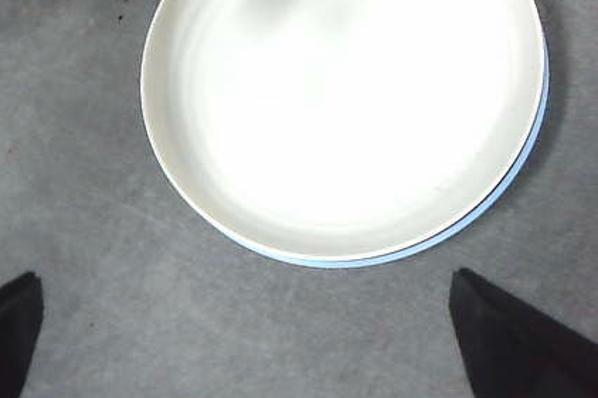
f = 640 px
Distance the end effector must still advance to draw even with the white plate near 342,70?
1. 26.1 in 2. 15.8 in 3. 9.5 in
3
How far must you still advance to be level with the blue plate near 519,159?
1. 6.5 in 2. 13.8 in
1
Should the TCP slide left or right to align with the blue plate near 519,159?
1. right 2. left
1
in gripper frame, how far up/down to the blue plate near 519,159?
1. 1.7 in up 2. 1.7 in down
2
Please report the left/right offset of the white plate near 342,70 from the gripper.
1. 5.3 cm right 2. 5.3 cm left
1
